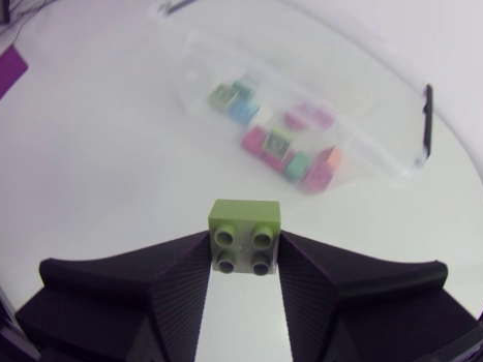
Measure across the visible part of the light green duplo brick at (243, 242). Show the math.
Physical size ≈ 3.3 cm
Edges: (243, 272), (245, 200)
Size in pixels = √((245 − 243)² + (272 − 200)²) = 72 px
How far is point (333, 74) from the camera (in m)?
0.415
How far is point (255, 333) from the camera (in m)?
0.246
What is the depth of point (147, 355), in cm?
3.4
